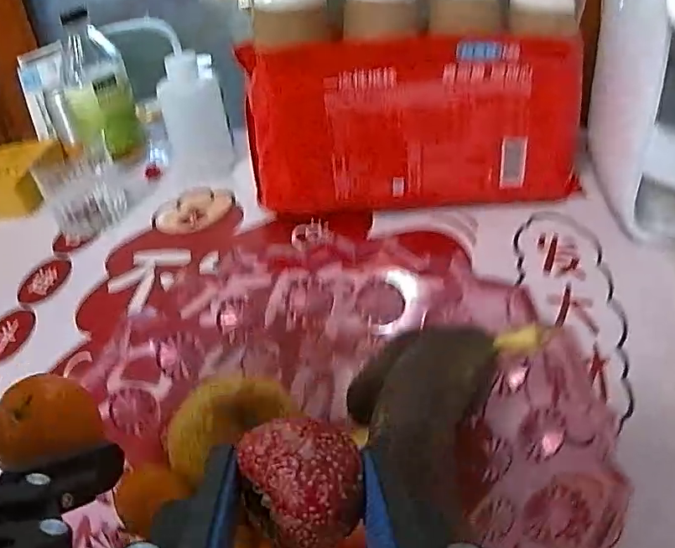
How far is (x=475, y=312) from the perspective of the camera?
277 millimetres

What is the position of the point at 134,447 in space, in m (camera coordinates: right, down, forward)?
(-0.109, 0.092, 0.249)

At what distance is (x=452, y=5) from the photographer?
344mm

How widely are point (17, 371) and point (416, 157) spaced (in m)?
0.357

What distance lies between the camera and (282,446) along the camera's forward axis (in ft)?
0.365

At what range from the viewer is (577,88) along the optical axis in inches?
14.65

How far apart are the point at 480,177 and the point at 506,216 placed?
4.3 centimetres

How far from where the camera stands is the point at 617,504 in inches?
6.82

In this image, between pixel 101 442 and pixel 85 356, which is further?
pixel 85 356

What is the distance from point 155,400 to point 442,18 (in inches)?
13.08

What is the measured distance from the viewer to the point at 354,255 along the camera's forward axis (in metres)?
0.303

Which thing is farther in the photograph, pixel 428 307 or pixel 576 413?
pixel 428 307

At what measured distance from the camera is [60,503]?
0.400 feet

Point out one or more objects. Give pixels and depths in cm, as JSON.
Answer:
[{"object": "tangerine", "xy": [43, 419], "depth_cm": 15.2}, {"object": "bowl", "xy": [550, 469], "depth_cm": 21.6}, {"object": "red strawberry", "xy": [298, 490], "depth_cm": 10.4}]

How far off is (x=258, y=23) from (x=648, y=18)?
281 millimetres

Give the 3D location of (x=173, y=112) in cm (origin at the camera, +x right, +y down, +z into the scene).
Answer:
(-15.6, -16.0, 46.4)

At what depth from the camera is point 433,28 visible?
1.159ft

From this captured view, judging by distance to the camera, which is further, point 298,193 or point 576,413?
point 298,193
